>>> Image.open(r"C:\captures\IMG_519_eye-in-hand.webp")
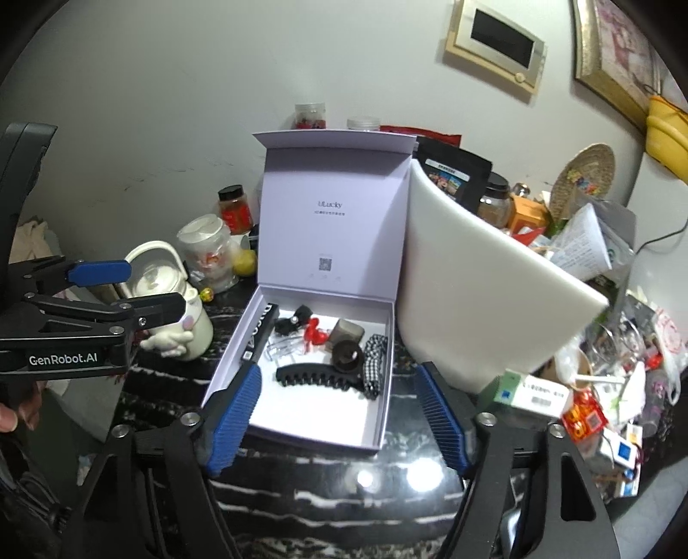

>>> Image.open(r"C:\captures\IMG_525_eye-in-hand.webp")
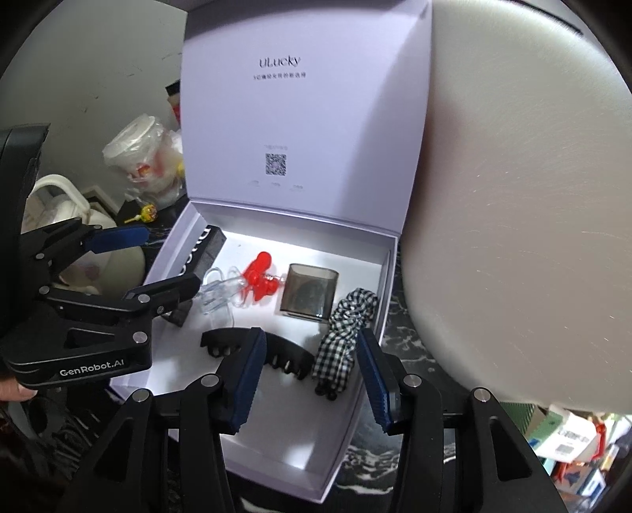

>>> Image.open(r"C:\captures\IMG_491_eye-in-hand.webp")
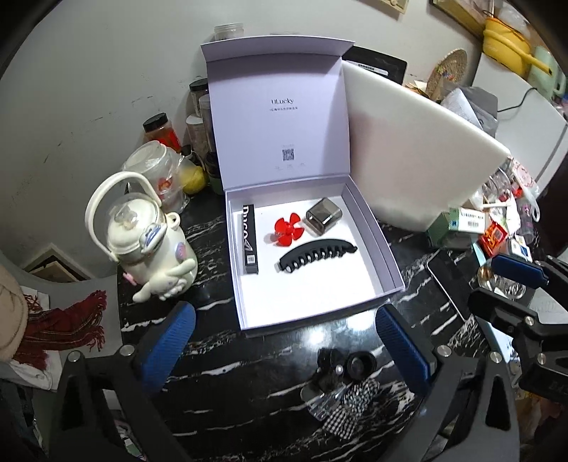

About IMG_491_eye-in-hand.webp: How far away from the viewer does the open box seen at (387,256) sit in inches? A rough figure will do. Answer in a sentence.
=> The camera sees the open box seen at (387,256) at a depth of 12 inches.
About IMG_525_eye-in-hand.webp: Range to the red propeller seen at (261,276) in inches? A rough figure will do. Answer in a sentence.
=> The estimated depth of the red propeller seen at (261,276) from the camera is 9 inches.
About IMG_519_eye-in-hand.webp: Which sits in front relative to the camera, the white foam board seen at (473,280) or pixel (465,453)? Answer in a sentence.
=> For the white foam board seen at (473,280) versus pixel (465,453), closer to the camera is pixel (465,453).
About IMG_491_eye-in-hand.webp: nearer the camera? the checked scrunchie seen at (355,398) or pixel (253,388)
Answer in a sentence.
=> Of the checked scrunchie seen at (355,398) and pixel (253,388), the shallower in depth is the checked scrunchie seen at (355,398).
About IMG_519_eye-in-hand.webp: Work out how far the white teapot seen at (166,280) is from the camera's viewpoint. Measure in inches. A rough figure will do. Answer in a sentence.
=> The depth of the white teapot seen at (166,280) is 12 inches.
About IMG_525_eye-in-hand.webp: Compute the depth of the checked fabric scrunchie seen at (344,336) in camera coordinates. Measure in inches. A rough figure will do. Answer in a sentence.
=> The camera is separated from the checked fabric scrunchie seen at (344,336) by 7 inches.
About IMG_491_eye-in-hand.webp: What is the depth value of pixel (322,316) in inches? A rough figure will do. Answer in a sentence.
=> The camera is separated from pixel (322,316) by 10 inches.
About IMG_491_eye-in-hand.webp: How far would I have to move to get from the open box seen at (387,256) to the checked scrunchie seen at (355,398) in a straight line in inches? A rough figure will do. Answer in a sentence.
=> Going straight from the open box seen at (387,256) to the checked scrunchie seen at (355,398) covers 8 inches.
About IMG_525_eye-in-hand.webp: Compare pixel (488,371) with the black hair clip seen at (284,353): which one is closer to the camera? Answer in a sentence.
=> Checking pixel (488,371) against the black hair clip seen at (284,353), the one with less depth is pixel (488,371).
